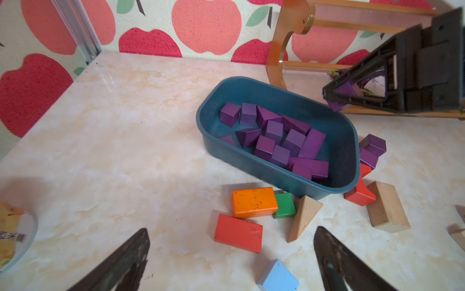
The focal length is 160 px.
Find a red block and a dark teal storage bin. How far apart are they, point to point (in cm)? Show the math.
Red block: at (239, 233), depth ≈ 20.6 cm
Dark teal storage bin: at (236, 90), depth ≈ 32.5 cm
Gap across the image ≈ 20.5 cm
Depth gap = 32.5 - 20.6 = 11.9 cm
Total distance = √(gap across the image² + depth gap²) = √(20.5² + 11.9²) = 23.7 cm
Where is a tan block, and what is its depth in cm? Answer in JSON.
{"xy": [388, 217], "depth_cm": 22.1}
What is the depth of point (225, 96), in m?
0.325
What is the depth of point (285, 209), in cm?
22.9
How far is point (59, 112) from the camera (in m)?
0.310
